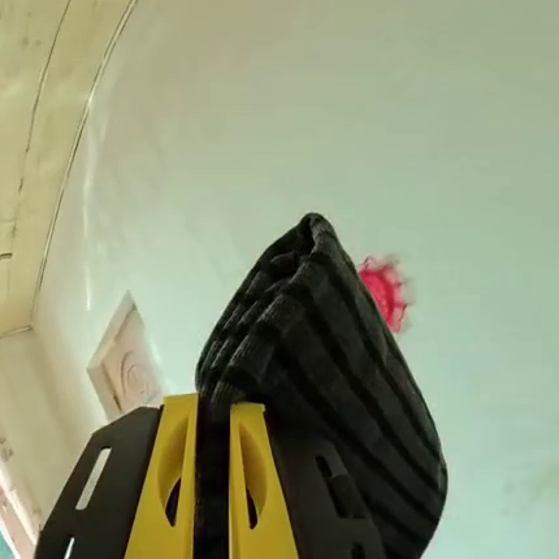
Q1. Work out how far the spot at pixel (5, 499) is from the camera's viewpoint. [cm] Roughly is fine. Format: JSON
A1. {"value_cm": 216}

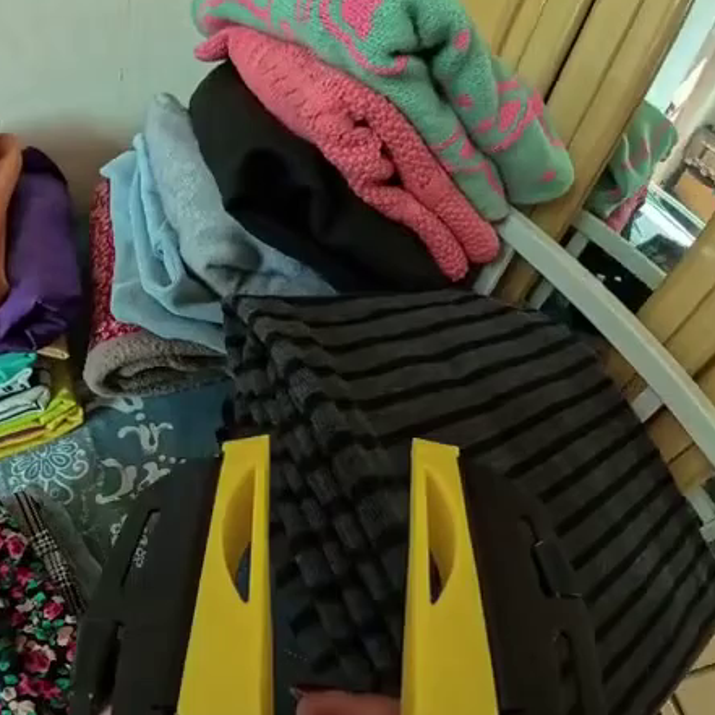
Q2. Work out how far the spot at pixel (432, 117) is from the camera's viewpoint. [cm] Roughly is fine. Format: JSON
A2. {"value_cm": 30}

